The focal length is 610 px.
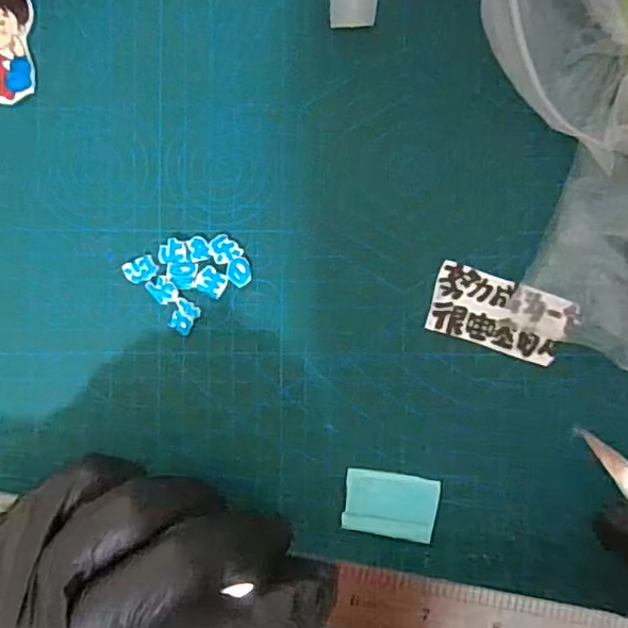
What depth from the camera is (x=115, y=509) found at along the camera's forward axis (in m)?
0.183

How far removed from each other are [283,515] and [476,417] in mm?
88

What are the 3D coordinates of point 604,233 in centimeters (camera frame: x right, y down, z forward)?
(11.6, -3.2, 24.4)

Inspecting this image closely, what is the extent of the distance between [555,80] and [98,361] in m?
0.214

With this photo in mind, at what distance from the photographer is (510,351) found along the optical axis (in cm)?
25.0

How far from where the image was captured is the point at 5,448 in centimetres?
24.6

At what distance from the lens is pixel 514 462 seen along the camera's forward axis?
0.251m

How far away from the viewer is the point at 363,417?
0.251 metres

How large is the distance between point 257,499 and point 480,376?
104 mm

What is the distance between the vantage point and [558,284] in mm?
249

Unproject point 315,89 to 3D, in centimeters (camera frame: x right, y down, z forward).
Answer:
(0.1, -9.1, 25.0)

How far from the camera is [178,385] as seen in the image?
24.7 cm

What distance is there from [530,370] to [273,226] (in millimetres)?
120

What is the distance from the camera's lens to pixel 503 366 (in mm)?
250

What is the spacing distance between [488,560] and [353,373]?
0.093m

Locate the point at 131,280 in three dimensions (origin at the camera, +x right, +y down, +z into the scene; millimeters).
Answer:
(-74, -14, 249)

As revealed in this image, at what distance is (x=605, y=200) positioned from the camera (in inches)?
9.57

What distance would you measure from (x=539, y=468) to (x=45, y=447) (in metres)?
0.200
